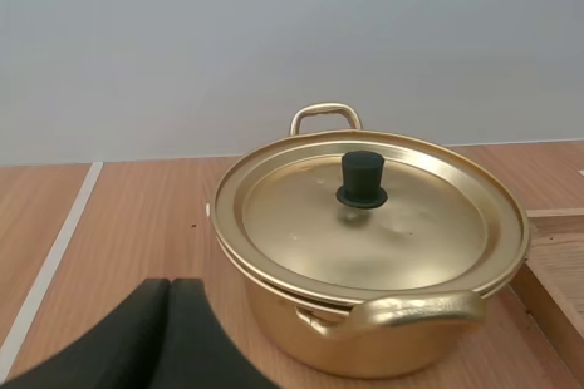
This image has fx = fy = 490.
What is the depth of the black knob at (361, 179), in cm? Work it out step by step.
True size ≈ 3.3 cm
Edge pixels: (361, 151), (361, 210)
Size in pixels = 210 - 151 = 59 px
Distance from the camera = focal length × true size / size in pixels = 490 × 3.3 / 59 = 27.4 cm
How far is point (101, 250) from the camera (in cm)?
37.3
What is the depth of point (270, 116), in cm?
47.1
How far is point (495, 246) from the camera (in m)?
0.238
